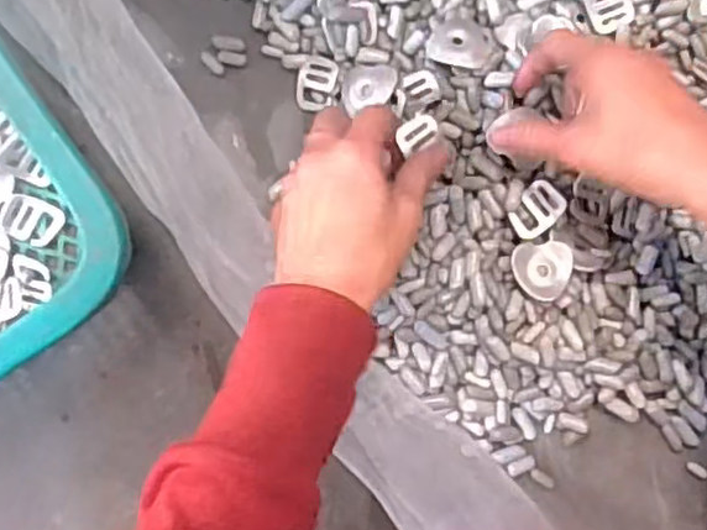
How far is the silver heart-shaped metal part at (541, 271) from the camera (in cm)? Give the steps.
Opposite edges: (510, 265), (573, 265)
Actual size ≈ 3.6 cm
Apparent size = 573 − 510 = 63 px
Focal length ≈ 790 px
Distance from the camera = focal length × actual size / apparent size = 790 × 3.6 / 63 = 45.1 cm
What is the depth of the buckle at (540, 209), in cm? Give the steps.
Opposite edges: (558, 190), (515, 233)
Actual size ≈ 3.5 cm
Apparent size = √((558 − 515)² + (233 − 190)²) = 61 px
Distance from the camera = focal length × actual size / apparent size = 790 × 3.5 / 61 = 45.3 cm
